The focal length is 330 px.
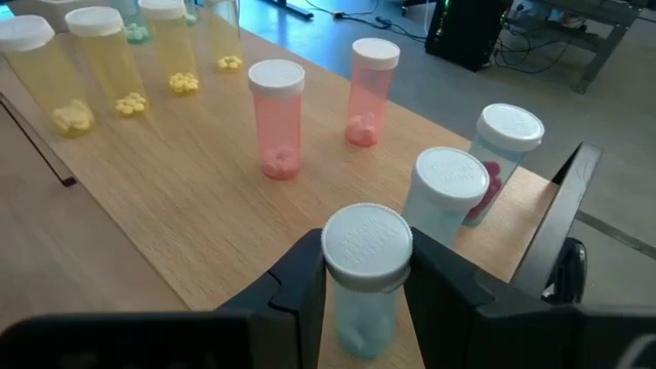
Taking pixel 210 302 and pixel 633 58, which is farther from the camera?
pixel 633 58

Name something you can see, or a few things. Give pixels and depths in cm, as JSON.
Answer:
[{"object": "pale blue bottle", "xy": [361, 277], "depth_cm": 8.6}]

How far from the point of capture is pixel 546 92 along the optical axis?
2.275 meters

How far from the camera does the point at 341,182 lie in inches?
7.79

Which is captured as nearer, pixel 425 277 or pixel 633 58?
pixel 425 277

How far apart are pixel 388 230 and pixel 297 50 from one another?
2.538 meters

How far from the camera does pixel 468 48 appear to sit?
96.28 inches

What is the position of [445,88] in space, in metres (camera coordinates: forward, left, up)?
(2.222, -0.746, 0.639)

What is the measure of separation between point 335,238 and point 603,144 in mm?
2398

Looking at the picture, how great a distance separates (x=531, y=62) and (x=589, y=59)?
0.550 metres

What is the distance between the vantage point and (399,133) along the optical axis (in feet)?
0.768

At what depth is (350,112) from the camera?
20.9 cm

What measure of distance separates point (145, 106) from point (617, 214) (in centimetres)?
193.1

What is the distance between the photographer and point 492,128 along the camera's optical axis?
5.49 inches

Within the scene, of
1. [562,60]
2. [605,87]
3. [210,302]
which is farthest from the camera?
[562,60]

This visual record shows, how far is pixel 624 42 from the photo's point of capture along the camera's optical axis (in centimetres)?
293.4

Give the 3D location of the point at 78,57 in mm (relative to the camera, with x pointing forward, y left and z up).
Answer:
(265, 208, 102)

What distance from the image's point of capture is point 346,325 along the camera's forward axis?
11.4 cm
